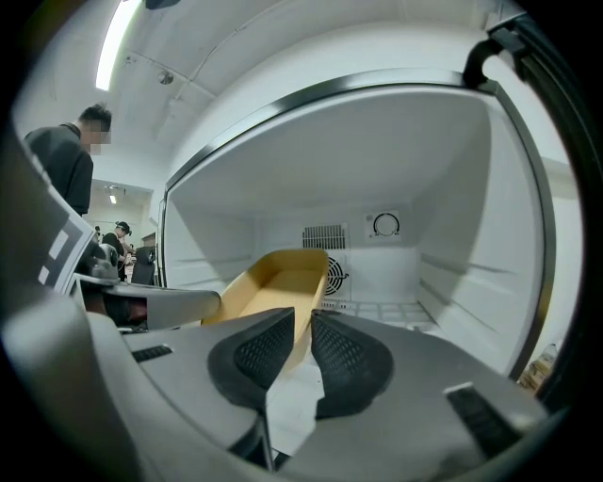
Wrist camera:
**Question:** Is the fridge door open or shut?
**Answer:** The fridge door is open.

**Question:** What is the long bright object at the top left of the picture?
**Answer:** It is a ceiling light.

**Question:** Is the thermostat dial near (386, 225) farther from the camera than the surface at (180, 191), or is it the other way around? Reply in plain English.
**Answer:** The thermostat dial near (386, 225), I'd say.

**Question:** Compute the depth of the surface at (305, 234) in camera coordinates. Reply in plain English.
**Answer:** 298 millimetres or so.

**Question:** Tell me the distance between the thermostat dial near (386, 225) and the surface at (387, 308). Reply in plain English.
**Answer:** Around 144 millimetres, point to point.

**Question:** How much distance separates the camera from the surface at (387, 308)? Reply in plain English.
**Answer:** About 205 millimetres.

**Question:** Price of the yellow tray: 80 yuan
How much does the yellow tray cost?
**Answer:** The yellow tray costs 80 yuan.

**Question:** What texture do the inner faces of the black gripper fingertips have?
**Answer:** A grid of small dimples

